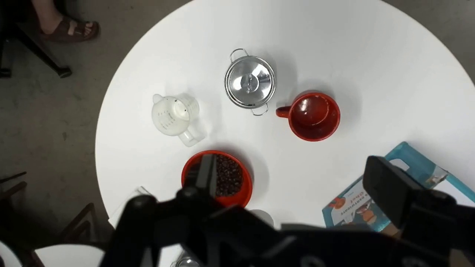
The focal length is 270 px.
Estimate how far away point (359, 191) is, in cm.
55.1
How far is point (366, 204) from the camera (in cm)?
50.5
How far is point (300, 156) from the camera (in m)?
0.609
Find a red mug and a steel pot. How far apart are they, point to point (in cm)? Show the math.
Red mug: at (312, 114), depth ≈ 56.9 cm
Steel pot: at (249, 78), depth ≈ 51.5 cm
Difference in the image plane ≈ 14.8 cm
Depth difference = 56.9 - 51.5 = 5.4 cm
Distance = √(difference in the image plane² + depth difference²) = √(14.8² + 5.4²) = 15.8 cm
